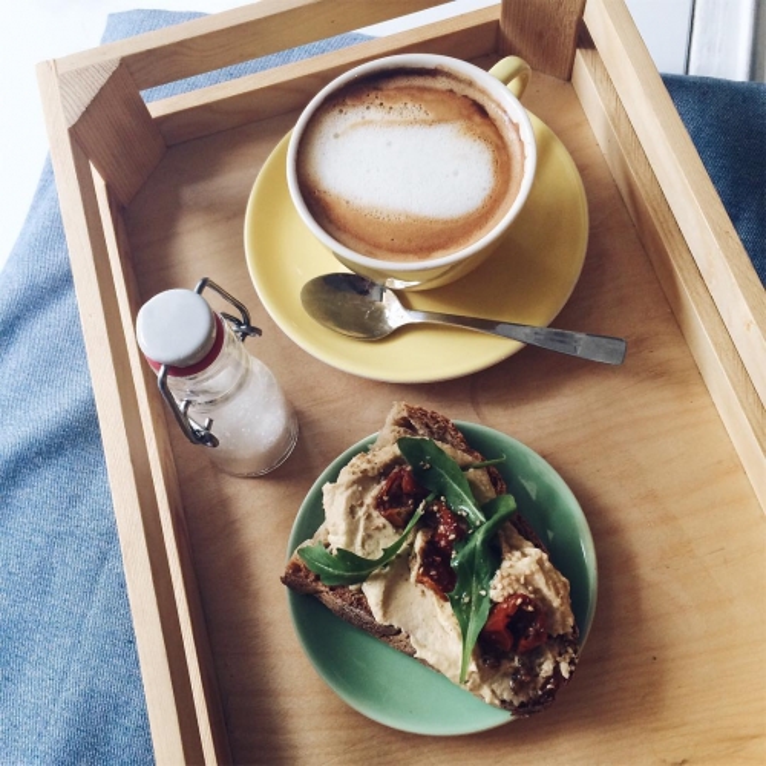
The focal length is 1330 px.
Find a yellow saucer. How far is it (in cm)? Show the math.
Location: (478, 293)
Edge pixels: (258, 293), (582, 259)
Apparent size = sqrt((582 - 258)^2 + (293 - 259)^2) = 326 px
Actual size ≈ 14.7 cm
Distance = focal length * actual size / apparent size = 1330 * 14.7 / 326 = 60.0 cm
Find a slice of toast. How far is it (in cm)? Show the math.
Location: (380, 621)
Edge pixels: (346, 468), (552, 700)
Apparent size = sqrt((552 - 346)^2 + (700 - 468)^2) = 310 px
Actual size ≈ 12.3 cm
Distance = focal length * actual size / apparent size = 1330 * 12.3 / 310 = 52.8 cm
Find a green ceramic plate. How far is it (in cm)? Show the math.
Location: (405, 676)
Edge pixels: (343, 697), (564, 483)
Apparent size = sqrt((564 - 343)^2 + (697 - 483)^2) = 308 px
Actual size ≈ 12.6 cm
Distance = focal length * actual size / apparent size = 1330 * 12.6 / 308 = 54.4 cm
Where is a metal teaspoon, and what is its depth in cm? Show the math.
Location: (389, 316)
Edge pixels: (301, 297), (625, 350)
Apparent size = sqrt((625 - 301)^2 + (350 - 297)^2) = 328 px
Actual size ≈ 14.6 cm
Distance = focal length * actual size / apparent size = 1330 * 14.6 / 328 = 59.2 cm
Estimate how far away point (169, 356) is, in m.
0.512
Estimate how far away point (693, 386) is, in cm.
58.5
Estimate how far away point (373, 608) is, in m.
0.527
